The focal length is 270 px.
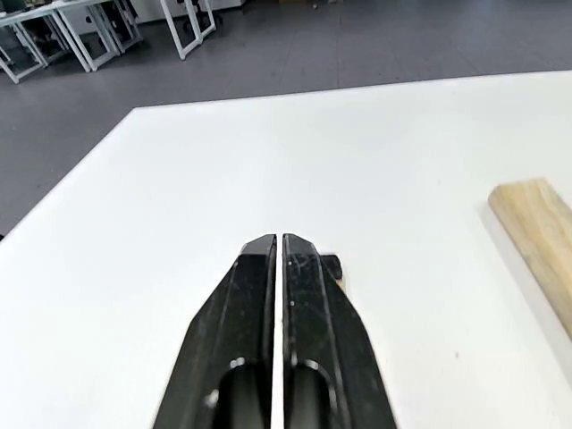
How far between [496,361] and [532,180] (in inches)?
5.51

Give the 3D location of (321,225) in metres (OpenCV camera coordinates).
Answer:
(0.031, -0.002, 0.231)

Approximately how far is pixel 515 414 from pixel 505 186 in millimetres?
151

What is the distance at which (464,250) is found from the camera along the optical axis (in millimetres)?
196

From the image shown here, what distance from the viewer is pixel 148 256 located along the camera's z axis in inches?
9.33

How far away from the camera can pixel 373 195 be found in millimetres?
246

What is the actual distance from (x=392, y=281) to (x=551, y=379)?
0.092 m

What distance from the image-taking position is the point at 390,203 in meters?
0.236

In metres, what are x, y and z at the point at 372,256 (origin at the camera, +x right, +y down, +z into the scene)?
(0.065, 0.022, 0.203)

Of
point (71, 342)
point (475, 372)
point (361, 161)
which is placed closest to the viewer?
point (475, 372)

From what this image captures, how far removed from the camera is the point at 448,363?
15.2 cm

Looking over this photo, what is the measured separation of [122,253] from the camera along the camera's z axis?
0.244m

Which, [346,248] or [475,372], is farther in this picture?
[346,248]

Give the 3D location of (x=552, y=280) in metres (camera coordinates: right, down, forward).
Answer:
(0.153, 0.030, 0.154)

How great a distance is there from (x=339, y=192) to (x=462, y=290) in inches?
4.94

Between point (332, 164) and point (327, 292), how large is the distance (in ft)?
0.783

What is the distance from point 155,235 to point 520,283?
28.4 cm

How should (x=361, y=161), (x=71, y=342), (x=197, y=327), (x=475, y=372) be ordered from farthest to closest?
1. (x=361, y=161)
2. (x=71, y=342)
3. (x=475, y=372)
4. (x=197, y=327)

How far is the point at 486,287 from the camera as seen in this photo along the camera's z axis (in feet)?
0.577

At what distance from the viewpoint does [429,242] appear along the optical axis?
0.205 metres

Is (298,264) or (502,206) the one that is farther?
(502,206)

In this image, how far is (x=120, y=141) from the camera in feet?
1.263

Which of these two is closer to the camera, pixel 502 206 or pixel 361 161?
pixel 502 206
